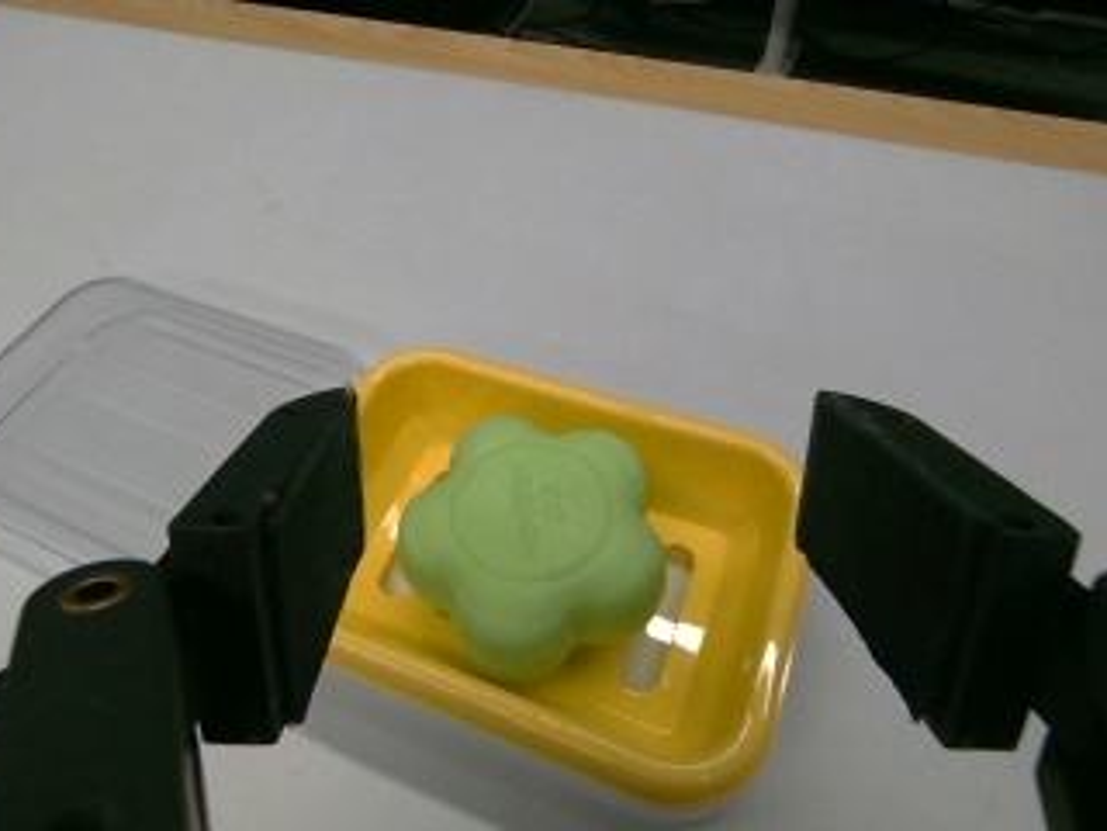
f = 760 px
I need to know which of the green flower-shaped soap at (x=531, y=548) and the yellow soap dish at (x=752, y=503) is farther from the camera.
yellow soap dish

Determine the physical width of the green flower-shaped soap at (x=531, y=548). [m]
0.060

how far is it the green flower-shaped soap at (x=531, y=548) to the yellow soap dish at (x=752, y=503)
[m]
0.067

